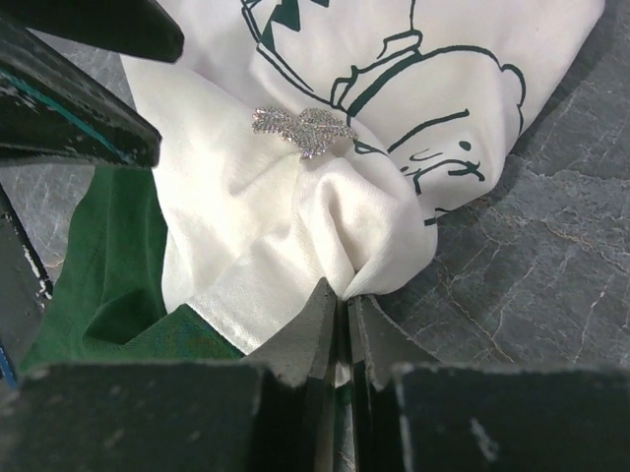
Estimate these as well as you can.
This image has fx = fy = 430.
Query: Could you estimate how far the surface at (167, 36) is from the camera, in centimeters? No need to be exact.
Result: It's about 15 cm away.
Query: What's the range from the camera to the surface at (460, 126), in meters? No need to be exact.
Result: It's roughly 0.16 m from the lens.
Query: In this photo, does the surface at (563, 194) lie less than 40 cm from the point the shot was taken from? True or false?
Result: True
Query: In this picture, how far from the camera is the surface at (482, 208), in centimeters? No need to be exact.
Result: It's roughly 18 cm from the lens.
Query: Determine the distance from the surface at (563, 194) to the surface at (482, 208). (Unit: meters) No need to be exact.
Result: 0.03 m
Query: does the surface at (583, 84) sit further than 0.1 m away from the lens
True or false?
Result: True
